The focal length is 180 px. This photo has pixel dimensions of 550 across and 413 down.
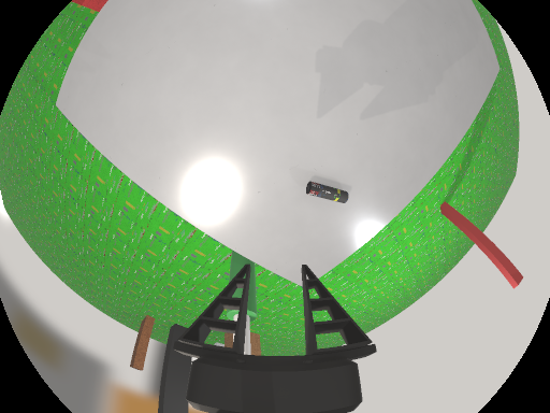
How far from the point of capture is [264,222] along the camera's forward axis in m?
0.310

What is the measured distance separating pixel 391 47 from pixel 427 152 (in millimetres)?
218

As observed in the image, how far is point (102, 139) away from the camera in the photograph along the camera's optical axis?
0.193 m

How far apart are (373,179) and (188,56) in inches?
13.96

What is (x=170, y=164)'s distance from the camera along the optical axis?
0.784 ft

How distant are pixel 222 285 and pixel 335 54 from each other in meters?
1.760

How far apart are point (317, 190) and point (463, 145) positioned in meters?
2.106

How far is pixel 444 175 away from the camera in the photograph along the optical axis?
1.188 m

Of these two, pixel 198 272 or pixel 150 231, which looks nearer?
pixel 150 231

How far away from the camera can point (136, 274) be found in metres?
1.408

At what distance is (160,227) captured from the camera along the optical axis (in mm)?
1153

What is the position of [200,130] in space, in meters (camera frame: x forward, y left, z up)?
(0.222, 0.104, 0.106)

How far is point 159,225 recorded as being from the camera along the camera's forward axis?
3.750 ft

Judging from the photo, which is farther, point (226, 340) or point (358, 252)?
point (226, 340)

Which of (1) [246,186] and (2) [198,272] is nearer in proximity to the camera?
(1) [246,186]

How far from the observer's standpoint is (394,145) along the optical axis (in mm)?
259

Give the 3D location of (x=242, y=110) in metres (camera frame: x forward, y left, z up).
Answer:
(0.216, 0.044, 0.129)
